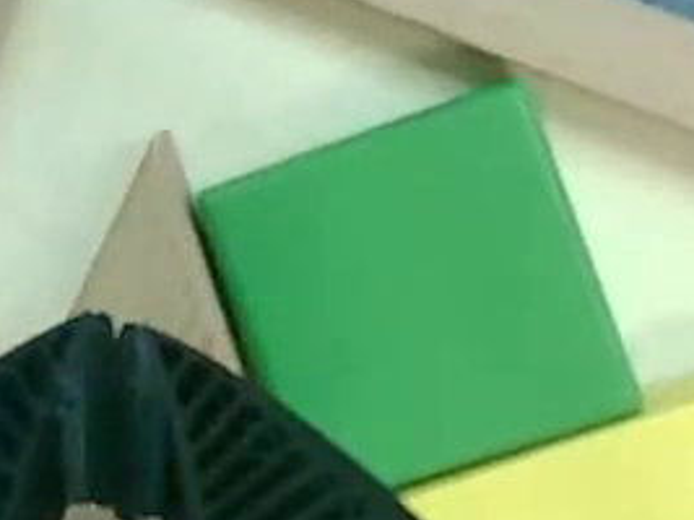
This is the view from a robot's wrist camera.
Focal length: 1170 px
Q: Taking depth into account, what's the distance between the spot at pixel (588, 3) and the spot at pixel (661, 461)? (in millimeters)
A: 45 mm
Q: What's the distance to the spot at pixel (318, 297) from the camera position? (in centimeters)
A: 11.9 cm
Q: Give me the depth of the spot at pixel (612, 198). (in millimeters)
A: 124 mm
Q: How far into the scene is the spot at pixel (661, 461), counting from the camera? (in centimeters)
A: 12.1 cm
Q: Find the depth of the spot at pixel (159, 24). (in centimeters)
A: 12.4 cm
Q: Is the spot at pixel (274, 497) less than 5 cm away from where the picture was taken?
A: No
